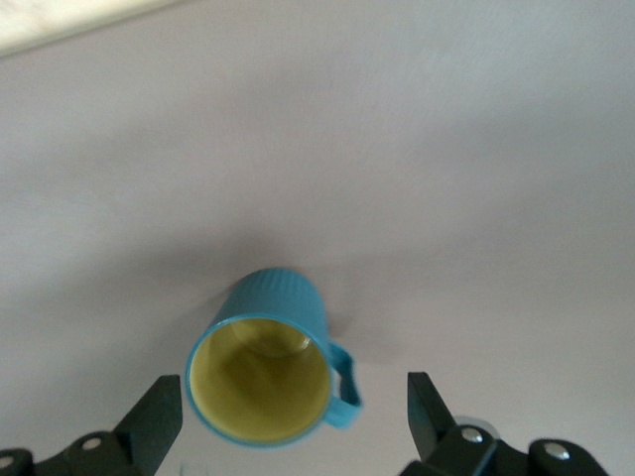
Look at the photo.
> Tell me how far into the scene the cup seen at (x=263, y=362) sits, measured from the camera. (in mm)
275
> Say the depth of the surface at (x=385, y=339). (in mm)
304
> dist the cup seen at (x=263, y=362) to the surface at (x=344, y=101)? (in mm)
193
